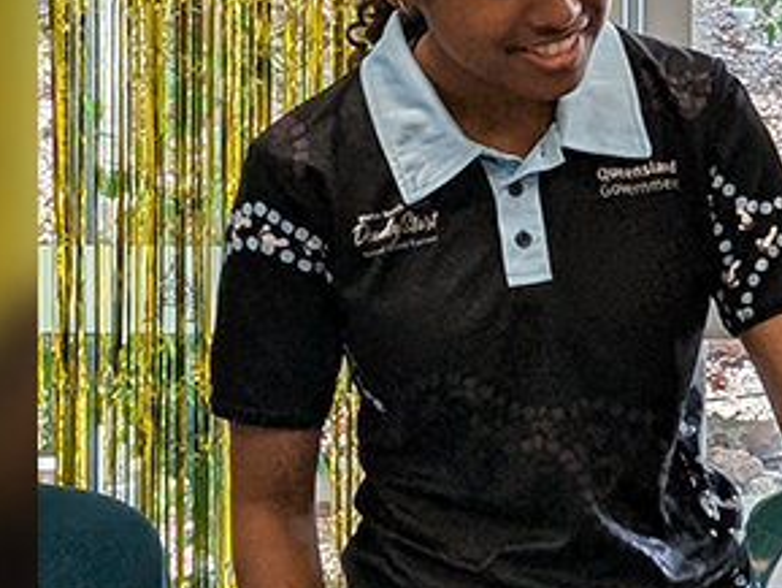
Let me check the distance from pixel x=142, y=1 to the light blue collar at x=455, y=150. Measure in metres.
1.16 m
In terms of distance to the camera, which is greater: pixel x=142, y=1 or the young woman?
Pixel x=142, y=1
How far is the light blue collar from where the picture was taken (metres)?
2.52 m
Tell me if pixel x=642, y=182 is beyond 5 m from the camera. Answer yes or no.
No
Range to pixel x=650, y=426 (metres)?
2.53 m
